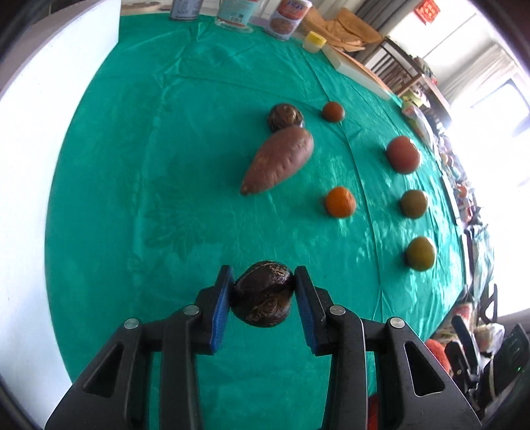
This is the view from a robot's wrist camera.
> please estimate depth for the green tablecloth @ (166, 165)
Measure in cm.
Somewhere near 14.5 centimetres.
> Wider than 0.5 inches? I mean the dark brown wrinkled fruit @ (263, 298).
Yep
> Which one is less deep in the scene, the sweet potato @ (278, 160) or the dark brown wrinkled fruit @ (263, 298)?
Pretty sure it's the dark brown wrinkled fruit.
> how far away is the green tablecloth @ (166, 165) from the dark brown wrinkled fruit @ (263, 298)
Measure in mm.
~121 millimetres
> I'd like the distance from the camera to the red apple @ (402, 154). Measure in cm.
The depth is 25.6 centimetres.
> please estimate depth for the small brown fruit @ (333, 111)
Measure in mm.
234 millimetres from the camera.
